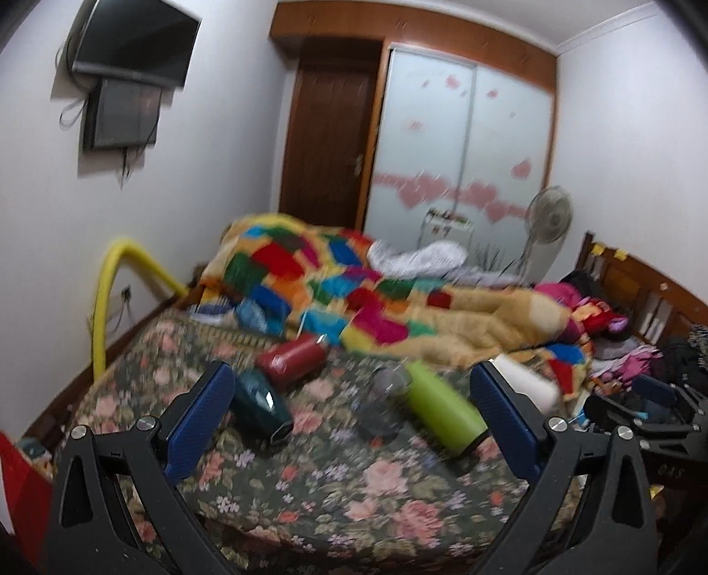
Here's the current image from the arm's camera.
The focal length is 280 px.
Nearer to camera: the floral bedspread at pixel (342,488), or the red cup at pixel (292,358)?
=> Looks like the floral bedspread.
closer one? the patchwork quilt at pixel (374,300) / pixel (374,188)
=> That's the patchwork quilt at pixel (374,300).
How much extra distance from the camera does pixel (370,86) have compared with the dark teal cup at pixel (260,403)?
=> About 78.0 inches further away.
